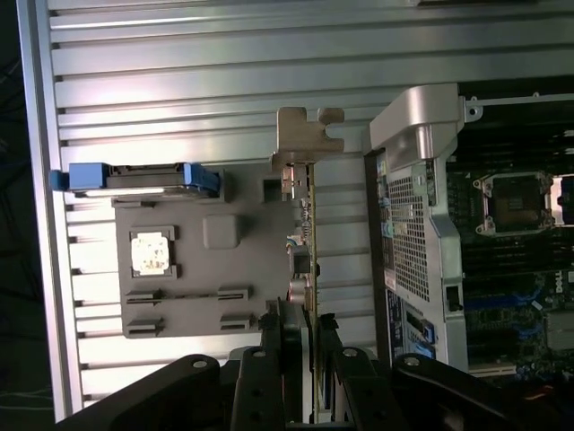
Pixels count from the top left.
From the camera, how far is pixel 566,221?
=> roughly 42.1 cm
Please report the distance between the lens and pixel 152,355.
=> roughly 44.4 cm
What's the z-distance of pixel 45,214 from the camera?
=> roughly 43.4 cm
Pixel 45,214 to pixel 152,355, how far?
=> roughly 22.0 cm
